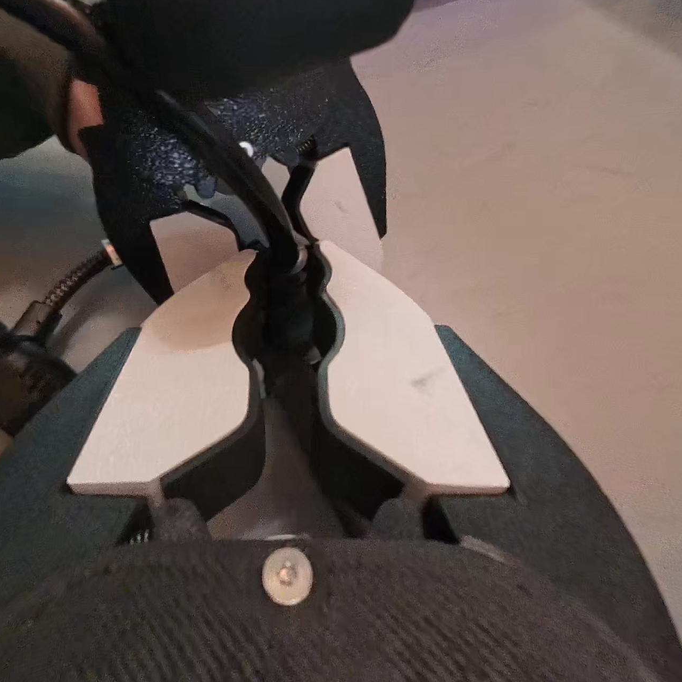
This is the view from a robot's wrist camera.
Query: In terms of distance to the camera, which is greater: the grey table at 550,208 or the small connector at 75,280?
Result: the grey table
